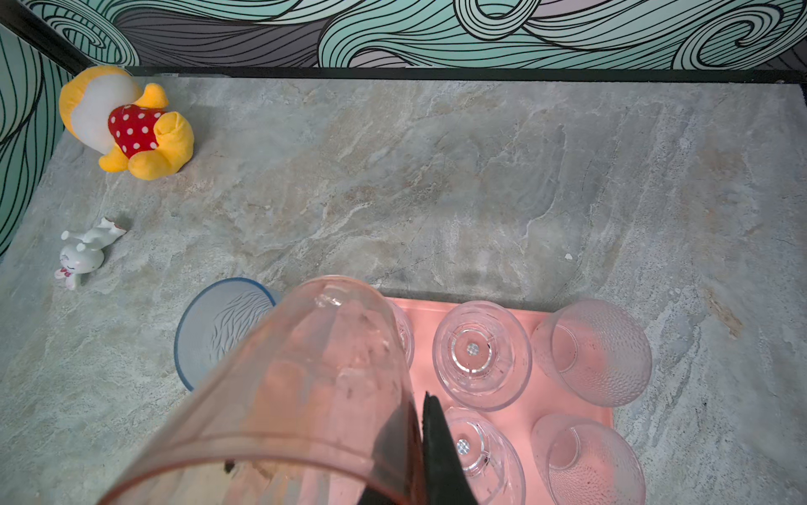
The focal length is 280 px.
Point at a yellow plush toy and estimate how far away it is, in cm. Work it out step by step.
Position in the image: (116, 118)
Endpoints: (97, 150), (163, 90)
Size in the image = √((163 - 97)² + (150 - 90)²) = 89 px
Physical size ≈ 12.8 cm
Distance from the camera = focal length · physical size / size in the image = 280 · 12.8 / 89 = 40.3 cm
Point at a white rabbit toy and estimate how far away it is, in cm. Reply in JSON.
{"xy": [80, 256], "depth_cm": 37.2}
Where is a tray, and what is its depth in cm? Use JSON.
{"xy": [544, 398], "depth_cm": 30.9}
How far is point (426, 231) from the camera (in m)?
0.374
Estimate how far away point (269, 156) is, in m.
0.426
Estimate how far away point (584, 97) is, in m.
0.411
